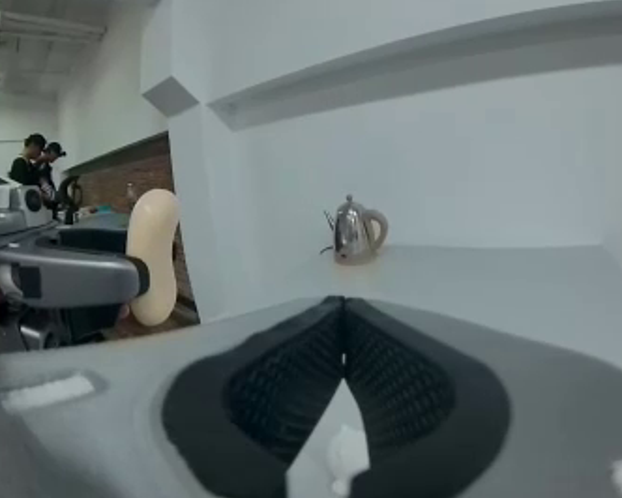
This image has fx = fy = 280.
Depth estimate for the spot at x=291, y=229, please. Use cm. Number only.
136.3
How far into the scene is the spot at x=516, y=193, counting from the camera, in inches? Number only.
29.6
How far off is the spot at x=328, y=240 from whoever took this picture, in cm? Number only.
125.2
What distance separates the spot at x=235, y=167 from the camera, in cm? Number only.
145.6
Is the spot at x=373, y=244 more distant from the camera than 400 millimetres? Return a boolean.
True
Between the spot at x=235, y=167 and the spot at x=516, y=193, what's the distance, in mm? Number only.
1291
